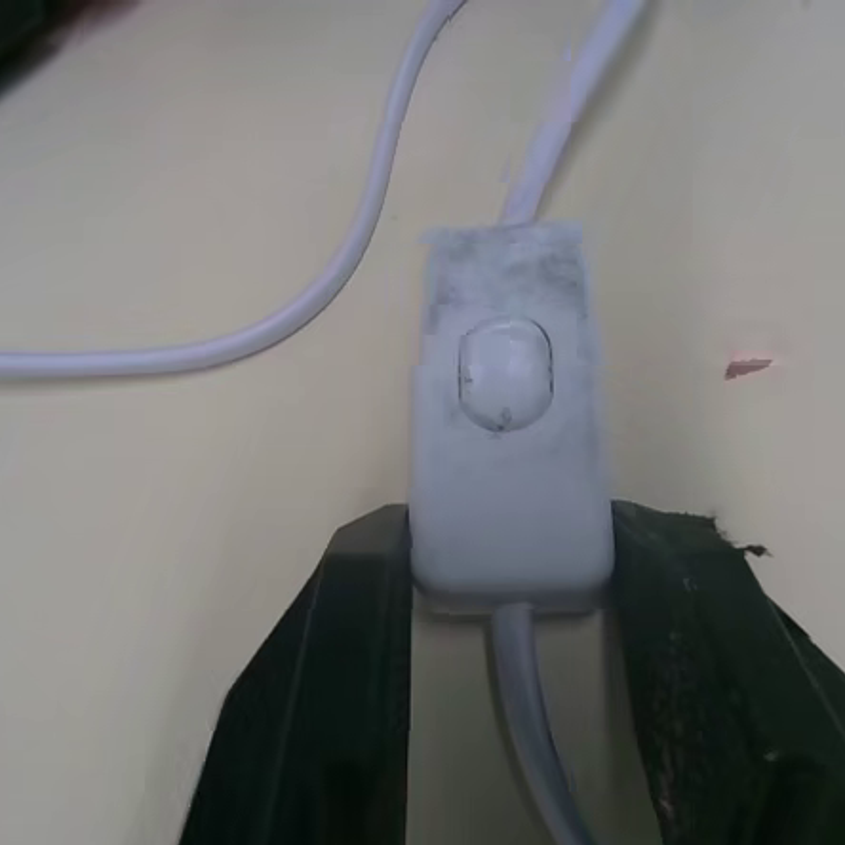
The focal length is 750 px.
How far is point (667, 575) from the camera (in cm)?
8.3
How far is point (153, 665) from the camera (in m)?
0.107
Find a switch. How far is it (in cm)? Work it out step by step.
Position in the image: (512, 410)
Endpoints: (457, 373), (552, 373)
Size in pixels = 552 - 457 = 95 px
Physical size ≈ 1.3 cm
Depth = focal length · physical size / size in pixels = 750 · 1.3 / 95 = 10.3 cm
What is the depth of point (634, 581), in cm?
9.3
